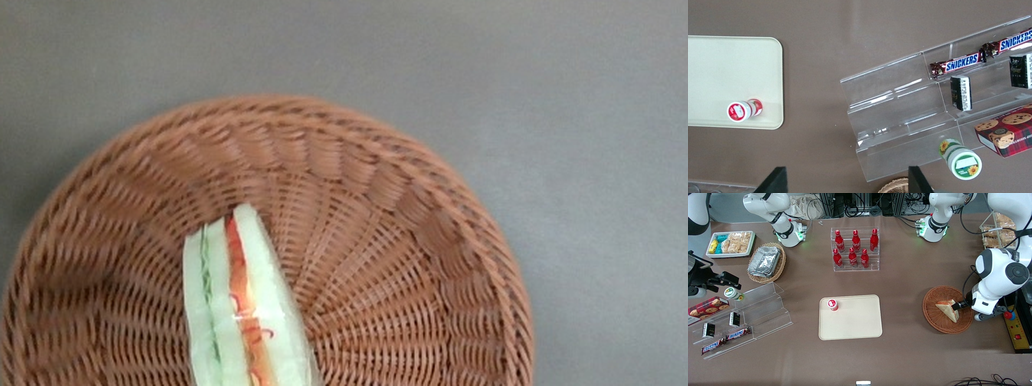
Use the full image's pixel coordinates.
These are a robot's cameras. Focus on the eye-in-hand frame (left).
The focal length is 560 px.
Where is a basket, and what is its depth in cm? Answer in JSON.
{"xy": [483, 298], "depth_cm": 31.1}
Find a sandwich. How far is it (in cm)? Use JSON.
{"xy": [251, 356], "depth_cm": 25.5}
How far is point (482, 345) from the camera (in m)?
0.324
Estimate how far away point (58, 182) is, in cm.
34.7
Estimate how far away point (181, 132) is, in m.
0.287
